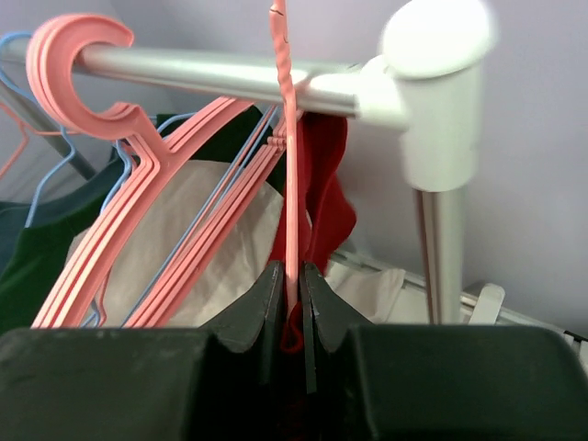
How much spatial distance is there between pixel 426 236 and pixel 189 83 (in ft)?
0.457

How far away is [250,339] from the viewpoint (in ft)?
0.231

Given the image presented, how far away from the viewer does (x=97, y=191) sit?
0.400 meters

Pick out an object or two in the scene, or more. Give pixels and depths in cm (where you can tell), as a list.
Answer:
- pink hanger (286, 138)
- rail (202, 69): 17.3 cm

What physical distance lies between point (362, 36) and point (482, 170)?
189mm

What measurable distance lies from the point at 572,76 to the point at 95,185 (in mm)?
478

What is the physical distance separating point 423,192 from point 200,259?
0.845 feet

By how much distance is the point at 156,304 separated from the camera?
32.5 cm

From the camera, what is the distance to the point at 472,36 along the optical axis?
0.096m

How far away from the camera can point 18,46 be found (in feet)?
0.911

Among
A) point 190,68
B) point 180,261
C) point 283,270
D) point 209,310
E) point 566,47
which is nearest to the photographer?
point 283,270

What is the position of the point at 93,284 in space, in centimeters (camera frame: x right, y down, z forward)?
(-14.0, 4.6, 25.4)

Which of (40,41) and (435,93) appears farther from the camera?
(40,41)

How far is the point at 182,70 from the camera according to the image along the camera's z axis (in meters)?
0.181

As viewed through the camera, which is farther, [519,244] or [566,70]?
[519,244]

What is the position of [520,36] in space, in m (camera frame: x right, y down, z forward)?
(0.176, -0.140, 0.273)

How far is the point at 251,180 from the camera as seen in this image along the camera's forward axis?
0.420 m

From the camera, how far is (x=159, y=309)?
0.325 metres
